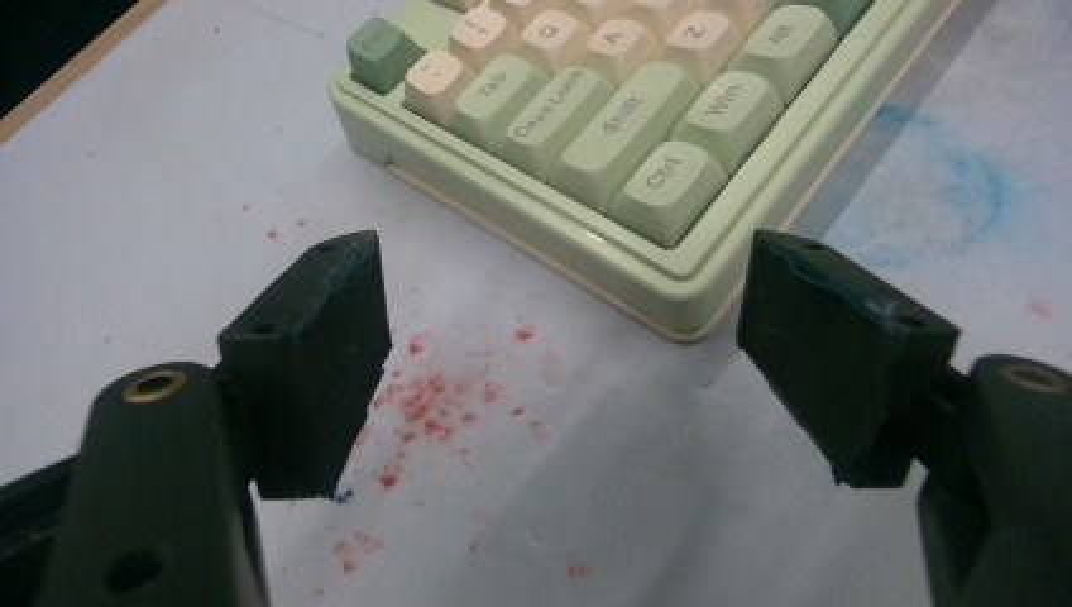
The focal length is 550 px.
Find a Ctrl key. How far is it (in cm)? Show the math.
Position in the image: (676, 183)
Edges: (637, 232), (702, 151)
Span in pixels = √((702 − 637)² + (232 − 151)²) = 104 px
Real span ≈ 2.2 cm
Depth = focal length × real span / span in pixels = 550 × 2.2 / 104 = 11.6 cm
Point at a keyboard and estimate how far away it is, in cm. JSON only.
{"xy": [630, 130], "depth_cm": 12.8}
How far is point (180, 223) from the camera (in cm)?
21.8
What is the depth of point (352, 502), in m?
0.139
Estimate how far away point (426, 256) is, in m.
0.170
